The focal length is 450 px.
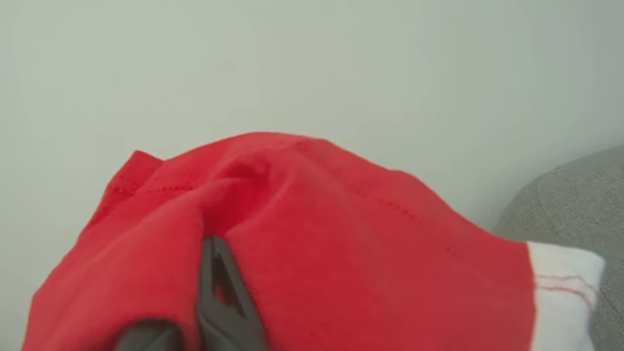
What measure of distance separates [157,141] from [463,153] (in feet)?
1.09

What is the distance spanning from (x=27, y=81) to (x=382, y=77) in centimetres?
39.0

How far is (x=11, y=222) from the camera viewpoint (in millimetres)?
567

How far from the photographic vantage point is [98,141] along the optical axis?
512 millimetres

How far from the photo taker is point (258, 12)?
44.9cm

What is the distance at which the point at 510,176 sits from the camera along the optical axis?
1.710ft

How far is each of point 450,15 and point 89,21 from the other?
0.35m

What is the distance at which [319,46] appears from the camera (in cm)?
46.4

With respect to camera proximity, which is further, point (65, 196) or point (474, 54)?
point (65, 196)

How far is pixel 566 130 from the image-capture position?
496 mm

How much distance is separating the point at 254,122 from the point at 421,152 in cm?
17.8

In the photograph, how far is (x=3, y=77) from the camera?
475 millimetres

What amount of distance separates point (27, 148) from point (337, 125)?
380mm

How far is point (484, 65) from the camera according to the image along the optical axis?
18.48 inches

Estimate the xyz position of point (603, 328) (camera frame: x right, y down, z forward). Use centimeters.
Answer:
(17.9, 9.6, 30.4)

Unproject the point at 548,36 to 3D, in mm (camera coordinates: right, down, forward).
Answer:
(203, -120, 458)

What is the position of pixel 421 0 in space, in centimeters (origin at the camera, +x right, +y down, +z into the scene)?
(9.2, -15.3, 44.5)

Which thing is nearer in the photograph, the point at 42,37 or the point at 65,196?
the point at 42,37

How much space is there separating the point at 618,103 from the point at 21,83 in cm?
61.3

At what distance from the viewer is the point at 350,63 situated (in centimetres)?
47.0

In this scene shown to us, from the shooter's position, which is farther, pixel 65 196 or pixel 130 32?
pixel 65 196
